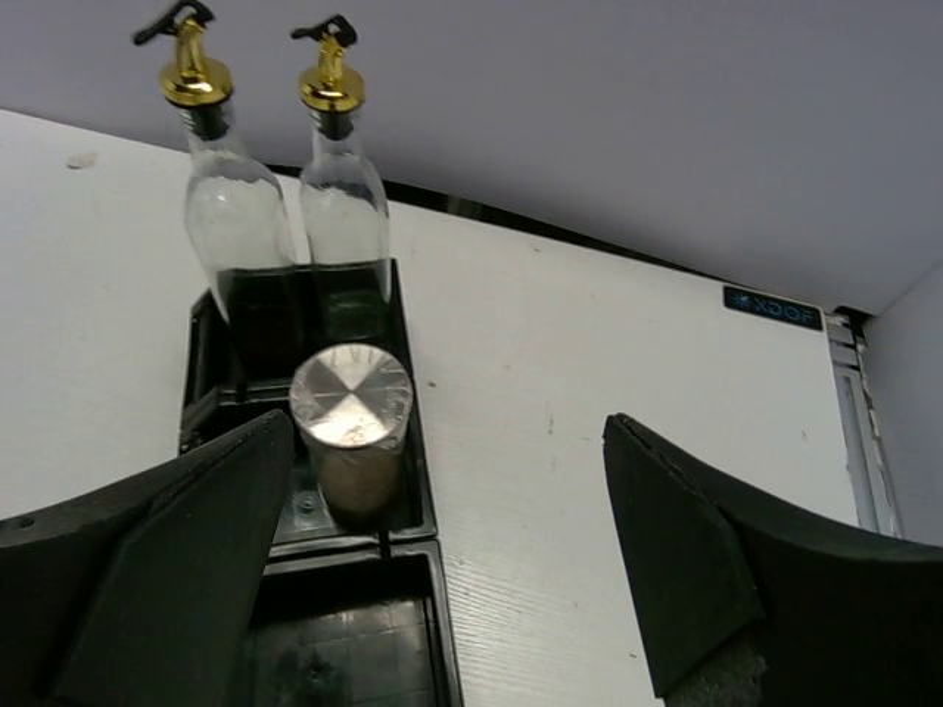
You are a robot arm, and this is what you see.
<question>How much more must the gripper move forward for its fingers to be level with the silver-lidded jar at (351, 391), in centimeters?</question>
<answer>11.4 centimeters more.</answer>
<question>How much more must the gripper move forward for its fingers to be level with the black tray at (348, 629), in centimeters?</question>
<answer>2.6 centimeters more.</answer>
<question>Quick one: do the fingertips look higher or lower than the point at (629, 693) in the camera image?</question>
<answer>The fingertips are higher in the camera image.</answer>
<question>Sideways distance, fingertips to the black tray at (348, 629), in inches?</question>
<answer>My estimate is 3.1 inches to the left.</answer>
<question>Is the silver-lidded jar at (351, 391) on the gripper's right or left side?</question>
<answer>For the silver-lidded jar at (351, 391), it's left.</answer>
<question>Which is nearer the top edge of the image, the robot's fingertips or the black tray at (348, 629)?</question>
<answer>The robot's fingertips are nearer the top of the image than the black tray at (348, 629).</answer>
